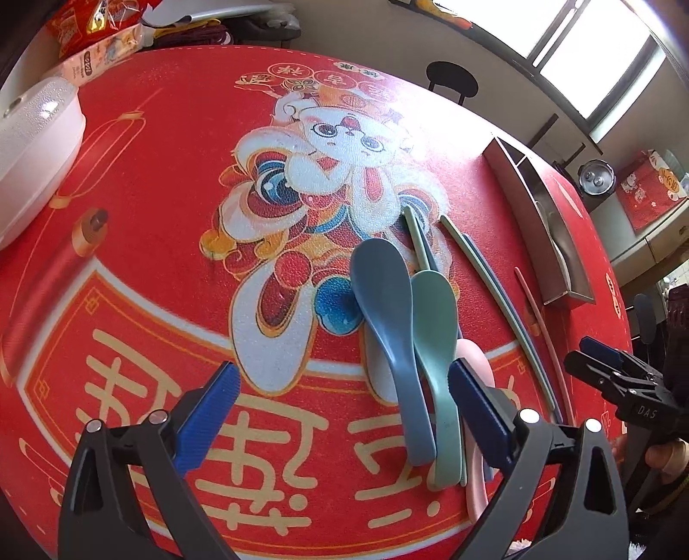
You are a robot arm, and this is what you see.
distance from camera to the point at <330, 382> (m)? Approx. 0.15 m.
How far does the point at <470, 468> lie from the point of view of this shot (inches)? Approx. 5 in.
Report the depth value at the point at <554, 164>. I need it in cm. Approx. 97 cm.
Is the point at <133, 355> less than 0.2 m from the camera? Yes.
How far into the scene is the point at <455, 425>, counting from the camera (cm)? Approx. 13 cm.
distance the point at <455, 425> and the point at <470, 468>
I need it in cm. Approx. 5 cm.
